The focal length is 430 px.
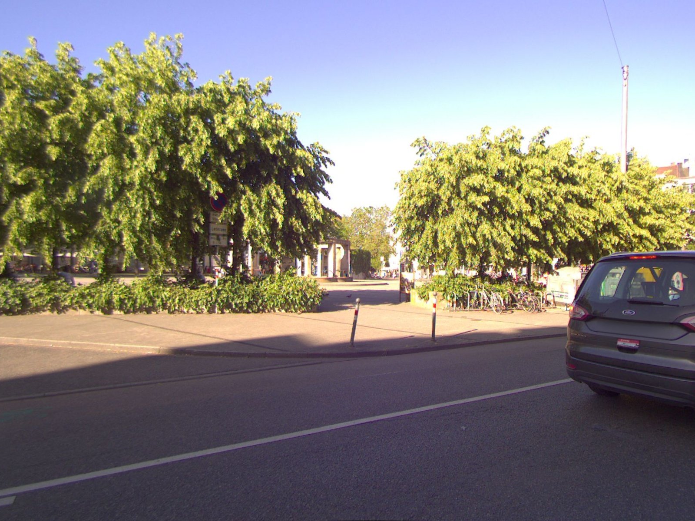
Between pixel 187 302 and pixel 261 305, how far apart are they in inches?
88.2

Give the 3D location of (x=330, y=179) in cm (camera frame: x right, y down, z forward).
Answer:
(-56, -269, 1492)

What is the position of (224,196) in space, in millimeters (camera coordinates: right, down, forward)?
(-3869, -1943, 13887)

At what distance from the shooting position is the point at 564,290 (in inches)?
184

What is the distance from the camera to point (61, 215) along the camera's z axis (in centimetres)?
1211

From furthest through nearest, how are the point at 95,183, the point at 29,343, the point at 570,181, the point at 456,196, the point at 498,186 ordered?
the point at 570,181, the point at 456,196, the point at 498,186, the point at 95,183, the point at 29,343

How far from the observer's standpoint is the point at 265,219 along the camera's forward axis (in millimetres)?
13289

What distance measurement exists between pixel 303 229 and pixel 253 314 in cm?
306

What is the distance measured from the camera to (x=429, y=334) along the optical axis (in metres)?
9.79

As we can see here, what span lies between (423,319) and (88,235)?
32.0 ft

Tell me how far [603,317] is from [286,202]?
11435mm

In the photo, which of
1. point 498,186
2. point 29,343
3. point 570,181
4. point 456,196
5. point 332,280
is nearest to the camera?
point 29,343

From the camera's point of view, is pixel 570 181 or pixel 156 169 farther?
pixel 570 181

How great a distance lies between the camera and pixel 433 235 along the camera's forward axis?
1690 centimetres

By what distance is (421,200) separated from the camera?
15.8 m

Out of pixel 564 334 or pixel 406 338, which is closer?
pixel 564 334

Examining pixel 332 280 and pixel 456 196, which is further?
pixel 332 280

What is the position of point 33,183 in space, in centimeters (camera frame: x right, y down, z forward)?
(-821, -193, 1181)

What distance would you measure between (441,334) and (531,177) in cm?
931

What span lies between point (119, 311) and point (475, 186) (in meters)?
12.6

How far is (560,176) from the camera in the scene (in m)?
17.4

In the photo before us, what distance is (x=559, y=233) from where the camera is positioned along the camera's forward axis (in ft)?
55.3

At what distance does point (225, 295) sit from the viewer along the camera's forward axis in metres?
13.7
